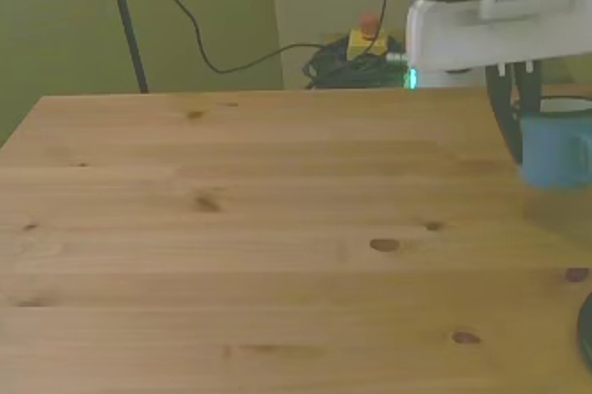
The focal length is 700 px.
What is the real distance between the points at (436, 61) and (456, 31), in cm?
3.4
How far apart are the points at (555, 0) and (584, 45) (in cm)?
5.1
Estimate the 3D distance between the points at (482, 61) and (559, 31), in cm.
7.9
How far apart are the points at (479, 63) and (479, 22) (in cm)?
3.9
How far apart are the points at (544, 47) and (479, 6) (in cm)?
7.5
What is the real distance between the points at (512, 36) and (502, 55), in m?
0.02
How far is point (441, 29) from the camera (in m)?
0.66
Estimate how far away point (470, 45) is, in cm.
66.4
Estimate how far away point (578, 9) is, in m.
0.67
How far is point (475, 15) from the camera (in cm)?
66.3
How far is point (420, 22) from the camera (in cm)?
65.2
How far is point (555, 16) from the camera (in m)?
0.67
